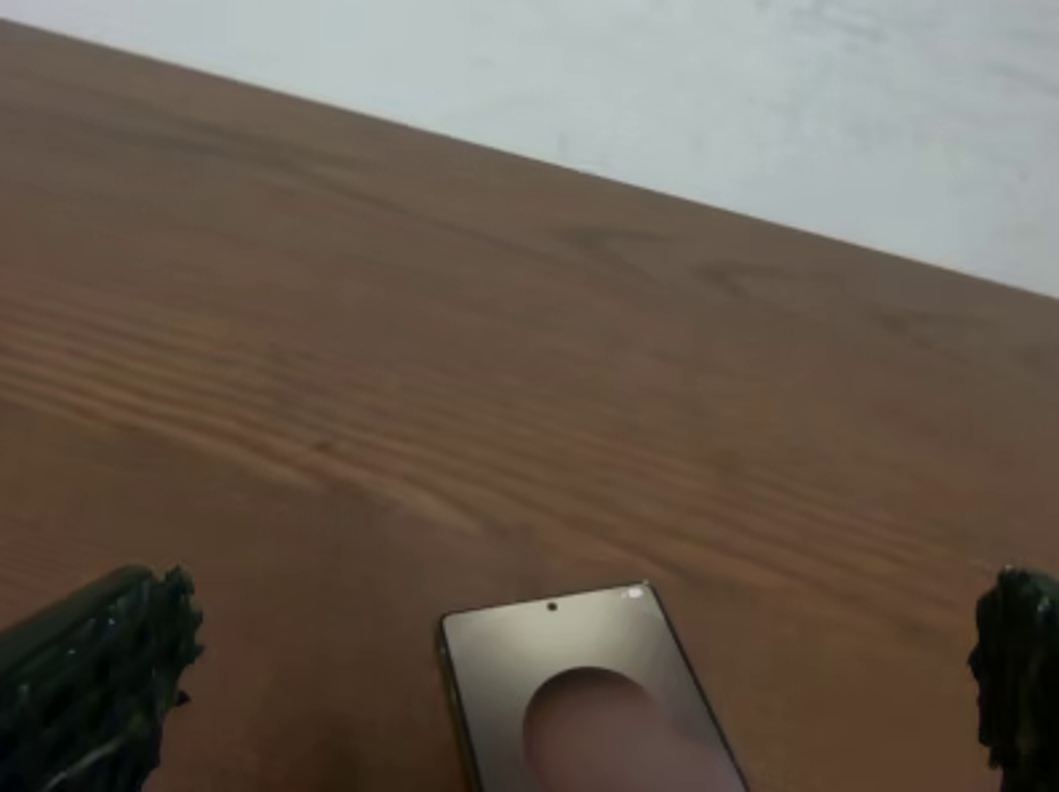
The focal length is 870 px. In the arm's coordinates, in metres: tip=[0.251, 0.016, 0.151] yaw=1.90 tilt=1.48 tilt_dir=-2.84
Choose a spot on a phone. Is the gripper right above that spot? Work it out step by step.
Phone: pixel (580, 700)
Where the gripper would land: below the image
Offset right in the image: about 0.036 m
Offset up in the image: about 0.097 m
Image right, in the arm's axes = (cos(yaw), sin(yaw)) = (cos(1.90), sin(1.90)) = (-0.323, 0.946)
Image up, in the arm's axes = (-sin(yaw), cos(yaw)) = (-0.946, -0.323)
Move = offset right * image right + offset up * image up = 0.036 * (-0.323, 0.946) + 0.097 * (-0.946, -0.323) = (-0.103, 0.003) m
Goal = tip + move = (0.251, 0.016) + (-0.103, 0.003) = (0.148, 0.019) m
Distance to move = sqrt((-0.103)^2 + 0.003^2) = 0.103 m
Lined up (within 0.02 m)? 0.103 >= 0.02, so no
